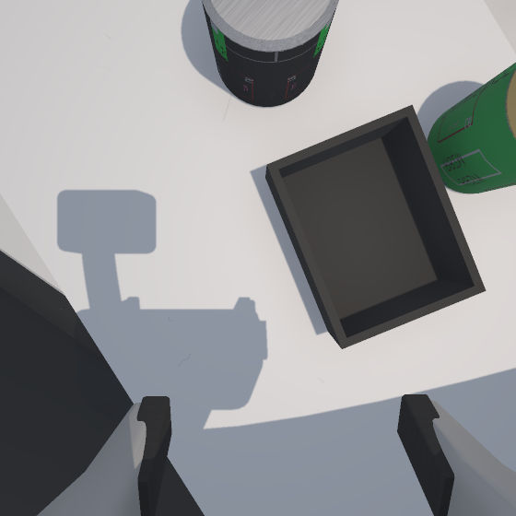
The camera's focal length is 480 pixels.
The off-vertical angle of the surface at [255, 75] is 0°.
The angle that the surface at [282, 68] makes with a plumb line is 0°.
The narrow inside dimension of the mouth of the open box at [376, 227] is 8.5 cm.
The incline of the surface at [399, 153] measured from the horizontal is 90°.
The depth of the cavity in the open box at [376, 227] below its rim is 5.5 cm.
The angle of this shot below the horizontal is 88°.
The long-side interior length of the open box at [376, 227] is 11.3 cm.
